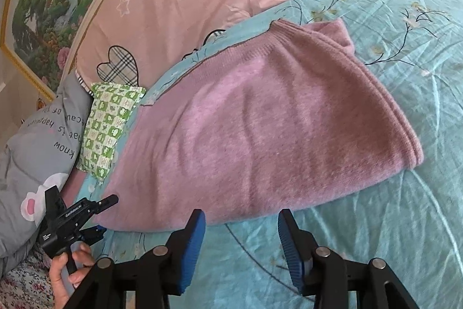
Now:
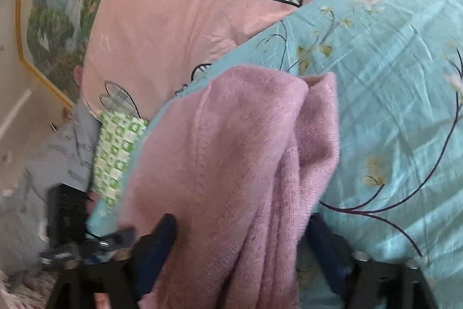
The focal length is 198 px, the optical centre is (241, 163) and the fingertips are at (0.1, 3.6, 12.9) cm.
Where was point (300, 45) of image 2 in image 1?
[313, 10]
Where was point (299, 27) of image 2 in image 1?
[308, 2]
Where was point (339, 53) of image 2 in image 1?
[342, 12]
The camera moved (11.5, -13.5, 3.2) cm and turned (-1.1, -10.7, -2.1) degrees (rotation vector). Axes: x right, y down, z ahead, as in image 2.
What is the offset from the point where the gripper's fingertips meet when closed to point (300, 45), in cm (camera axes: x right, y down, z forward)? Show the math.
In image 1: (313, 10)
Lens distortion: too large to triangulate
Depth ≈ 18.8 cm
Right of the camera ≈ 6.8 cm
Down from the camera ≈ -13.4 cm
From the fingertips = (right, down, depth) − fingertips = (6.8, -13.4, 18.8) − (0.1, 3.6, 12.9) = (6.7, -17.0, 5.9) cm
Between the fingers? no
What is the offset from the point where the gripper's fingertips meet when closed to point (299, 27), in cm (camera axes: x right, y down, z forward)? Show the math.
In image 1: (308, 2)
Lens distortion: too large to triangulate
Depth ≈ 19.9 cm
Right of the camera ≈ 7.4 cm
Down from the camera ≈ -17.3 cm
From the fingertips = (right, down, depth) − fingertips = (7.4, -17.3, 19.9) − (0.1, 3.6, 12.9) = (7.3, -20.9, 7.0) cm
Between the fingers? no
